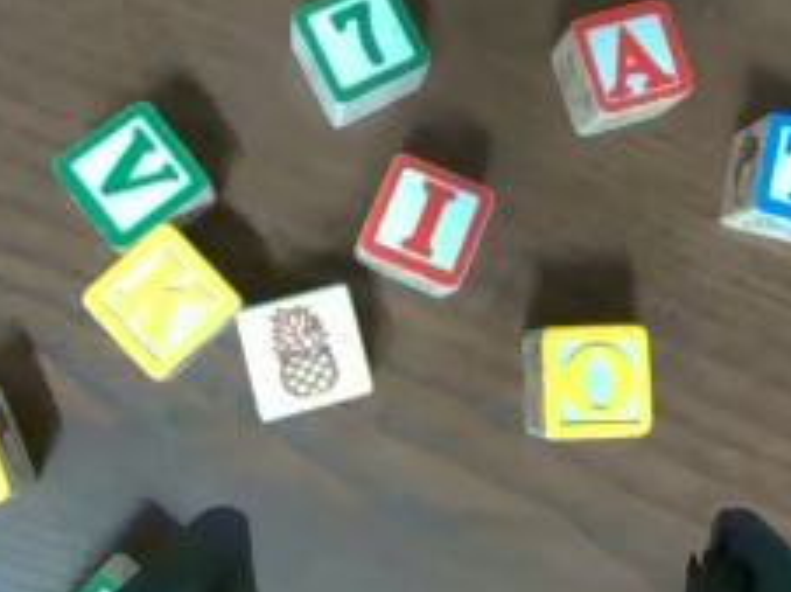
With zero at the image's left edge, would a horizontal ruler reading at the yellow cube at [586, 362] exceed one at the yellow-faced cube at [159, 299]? Yes
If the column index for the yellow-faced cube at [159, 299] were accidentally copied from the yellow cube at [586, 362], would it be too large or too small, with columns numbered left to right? Too large
